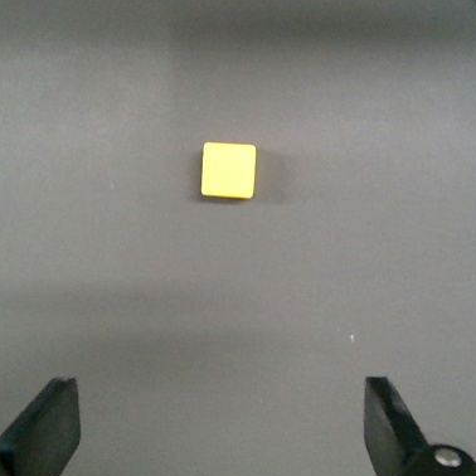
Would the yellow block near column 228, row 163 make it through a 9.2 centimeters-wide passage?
Yes.
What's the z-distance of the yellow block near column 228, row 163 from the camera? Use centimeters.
About 47.0 centimeters.
